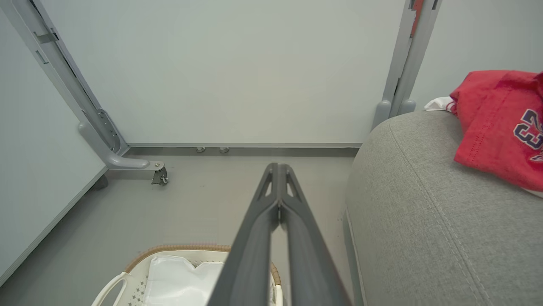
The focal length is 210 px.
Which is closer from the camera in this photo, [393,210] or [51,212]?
[393,210]

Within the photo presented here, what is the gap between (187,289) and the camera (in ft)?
1.289

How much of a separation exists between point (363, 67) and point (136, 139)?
81.2cm

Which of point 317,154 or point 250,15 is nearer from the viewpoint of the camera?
point 250,15

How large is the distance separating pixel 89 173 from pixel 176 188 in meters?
0.267

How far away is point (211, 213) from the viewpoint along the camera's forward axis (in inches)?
24.15

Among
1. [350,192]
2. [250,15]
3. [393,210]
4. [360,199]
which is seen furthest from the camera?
[250,15]

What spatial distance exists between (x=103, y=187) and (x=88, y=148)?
17.5 cm

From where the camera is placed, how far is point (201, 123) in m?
0.711

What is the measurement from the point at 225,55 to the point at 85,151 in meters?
0.523

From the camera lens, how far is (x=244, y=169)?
2.449 feet

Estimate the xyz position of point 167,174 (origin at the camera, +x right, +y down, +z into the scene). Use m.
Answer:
(-0.378, 0.086, 0.762)

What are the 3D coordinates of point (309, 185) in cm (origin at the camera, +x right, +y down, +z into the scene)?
(12.1, 10.6, 65.9)

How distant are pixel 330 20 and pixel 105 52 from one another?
0.630 metres

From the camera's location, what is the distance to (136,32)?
547 millimetres

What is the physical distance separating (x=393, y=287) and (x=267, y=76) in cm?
53.6

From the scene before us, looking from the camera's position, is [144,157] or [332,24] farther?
[144,157]

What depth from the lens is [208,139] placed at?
75.1 centimetres

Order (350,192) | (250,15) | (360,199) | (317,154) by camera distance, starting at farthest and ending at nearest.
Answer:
(317,154), (250,15), (350,192), (360,199)

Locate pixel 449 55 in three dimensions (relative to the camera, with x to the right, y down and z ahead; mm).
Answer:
(447, -239, 503)

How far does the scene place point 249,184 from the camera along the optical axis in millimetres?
690

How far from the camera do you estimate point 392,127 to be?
1.116 ft

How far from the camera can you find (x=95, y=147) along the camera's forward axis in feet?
2.122
